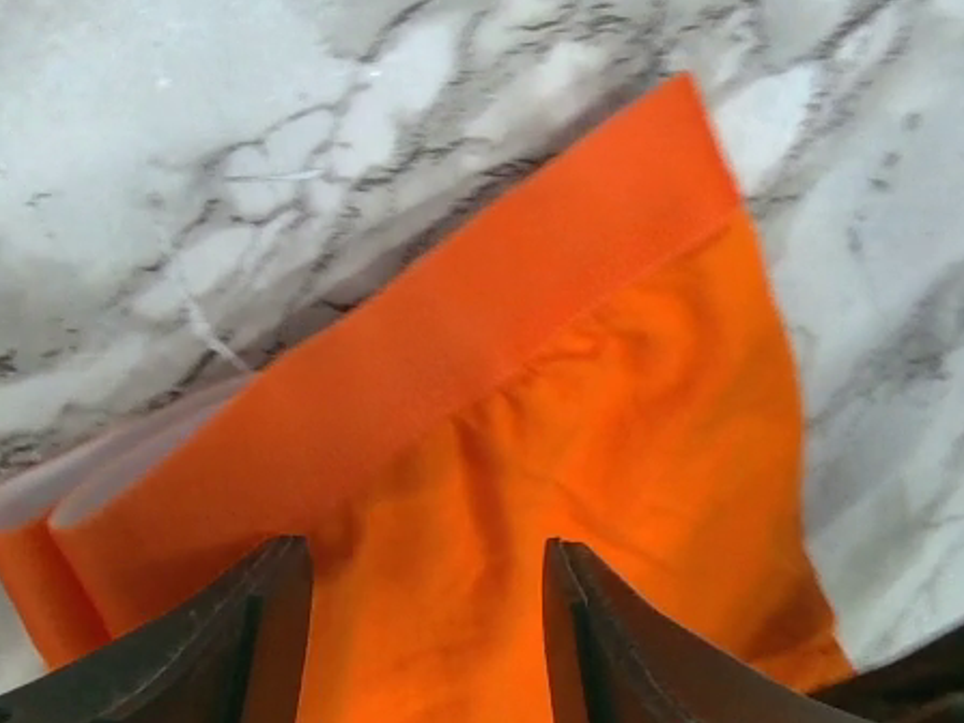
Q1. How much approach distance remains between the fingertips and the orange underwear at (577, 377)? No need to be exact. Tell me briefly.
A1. Still 5 centimetres.

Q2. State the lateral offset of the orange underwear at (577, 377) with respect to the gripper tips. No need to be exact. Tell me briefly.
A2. For the orange underwear at (577, 377): 3 centimetres to the right.

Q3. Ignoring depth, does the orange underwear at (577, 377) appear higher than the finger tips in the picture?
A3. Yes.

